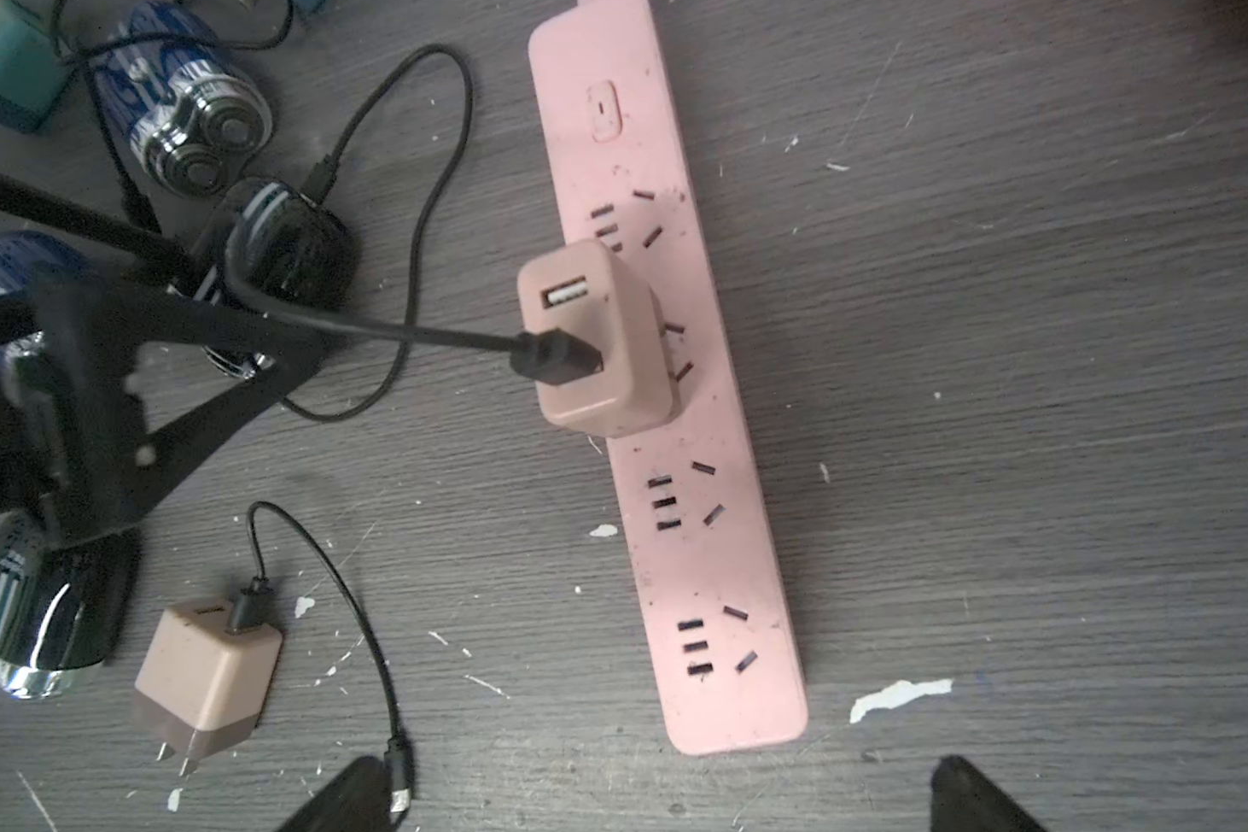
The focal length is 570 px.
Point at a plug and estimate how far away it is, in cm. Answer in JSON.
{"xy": [209, 667], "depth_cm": 22.2}
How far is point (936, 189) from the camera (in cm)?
19.0
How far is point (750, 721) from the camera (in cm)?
17.0
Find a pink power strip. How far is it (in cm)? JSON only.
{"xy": [682, 471], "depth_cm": 17.9}
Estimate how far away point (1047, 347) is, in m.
0.180
